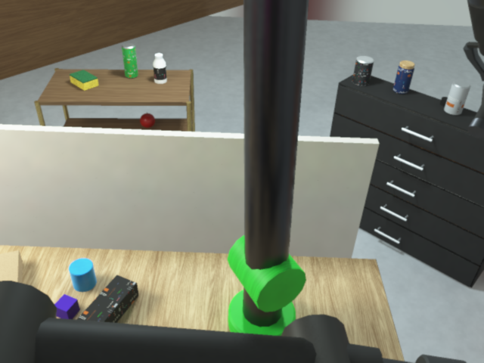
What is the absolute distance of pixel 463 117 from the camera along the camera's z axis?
73.82 inches

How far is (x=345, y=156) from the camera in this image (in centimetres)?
106.7

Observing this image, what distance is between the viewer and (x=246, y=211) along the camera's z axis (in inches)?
26.79

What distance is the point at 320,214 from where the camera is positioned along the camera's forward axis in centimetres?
116.9

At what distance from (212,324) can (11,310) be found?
0.47 metres

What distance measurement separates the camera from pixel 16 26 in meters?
3.47

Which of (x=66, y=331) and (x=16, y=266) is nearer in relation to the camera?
(x=66, y=331)

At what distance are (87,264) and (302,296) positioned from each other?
1.340 ft

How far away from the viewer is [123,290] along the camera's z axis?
33.98 inches

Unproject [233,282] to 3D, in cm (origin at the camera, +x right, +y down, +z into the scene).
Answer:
(-1.7, 19.7, 93.5)

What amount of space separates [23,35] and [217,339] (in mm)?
3628

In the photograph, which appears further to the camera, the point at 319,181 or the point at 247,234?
the point at 319,181

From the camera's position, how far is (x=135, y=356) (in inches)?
18.36

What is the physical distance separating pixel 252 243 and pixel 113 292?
0.31 metres

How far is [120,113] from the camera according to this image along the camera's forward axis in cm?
321.5

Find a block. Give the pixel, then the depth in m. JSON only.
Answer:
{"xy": [67, 307], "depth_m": 0.839}

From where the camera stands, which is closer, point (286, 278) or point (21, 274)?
point (286, 278)

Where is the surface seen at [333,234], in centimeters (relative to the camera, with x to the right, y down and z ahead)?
(23.1, 13.2, 120.8)
